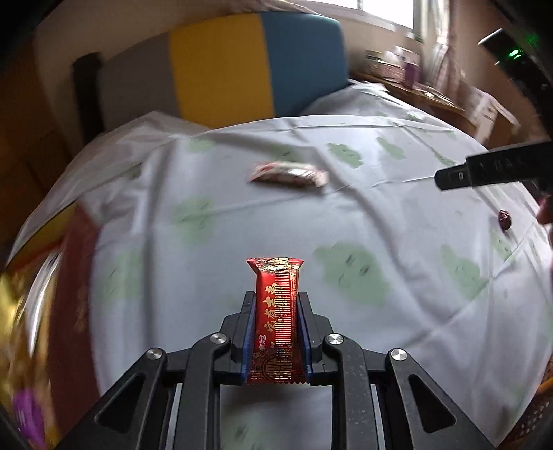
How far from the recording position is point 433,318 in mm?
121

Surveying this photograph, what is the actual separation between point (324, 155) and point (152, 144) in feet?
1.205

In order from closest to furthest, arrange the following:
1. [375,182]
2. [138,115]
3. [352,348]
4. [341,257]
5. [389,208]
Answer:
[352,348] → [341,257] → [389,208] → [375,182] → [138,115]

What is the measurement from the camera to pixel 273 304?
0.351 feet

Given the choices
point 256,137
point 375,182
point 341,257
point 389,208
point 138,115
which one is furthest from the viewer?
point 138,115

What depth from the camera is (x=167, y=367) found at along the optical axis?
0.060m

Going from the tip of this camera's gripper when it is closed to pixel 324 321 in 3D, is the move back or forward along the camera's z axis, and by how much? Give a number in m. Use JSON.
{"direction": "back", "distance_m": 0.042}

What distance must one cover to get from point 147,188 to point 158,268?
133 millimetres

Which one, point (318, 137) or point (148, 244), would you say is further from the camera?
point (318, 137)

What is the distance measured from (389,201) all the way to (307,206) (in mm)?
93

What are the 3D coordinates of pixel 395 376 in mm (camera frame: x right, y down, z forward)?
(39, 44, 51)

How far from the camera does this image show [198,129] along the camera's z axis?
65.8cm

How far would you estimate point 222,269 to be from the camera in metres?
0.157

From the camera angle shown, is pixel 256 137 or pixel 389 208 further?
pixel 256 137

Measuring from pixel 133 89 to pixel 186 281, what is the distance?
907mm

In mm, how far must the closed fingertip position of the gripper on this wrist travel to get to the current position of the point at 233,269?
43

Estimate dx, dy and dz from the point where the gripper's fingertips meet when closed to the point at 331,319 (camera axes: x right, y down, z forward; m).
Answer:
(0.038, 0.017, 0.000)

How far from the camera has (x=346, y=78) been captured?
0.699 m

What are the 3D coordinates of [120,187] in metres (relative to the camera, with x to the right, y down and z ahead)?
(-0.222, -0.078, 0.239)

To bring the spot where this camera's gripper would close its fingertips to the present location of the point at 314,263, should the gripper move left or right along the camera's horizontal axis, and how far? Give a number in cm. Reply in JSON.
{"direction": "right", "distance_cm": 3.0}

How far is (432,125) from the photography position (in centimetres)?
38.6

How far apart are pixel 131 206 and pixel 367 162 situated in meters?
0.304

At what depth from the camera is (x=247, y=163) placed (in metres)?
0.249

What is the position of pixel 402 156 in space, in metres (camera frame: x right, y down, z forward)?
(0.200, -0.132, 0.269)

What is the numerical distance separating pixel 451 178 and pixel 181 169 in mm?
290

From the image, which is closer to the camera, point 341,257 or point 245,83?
point 341,257

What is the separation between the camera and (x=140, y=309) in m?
0.140
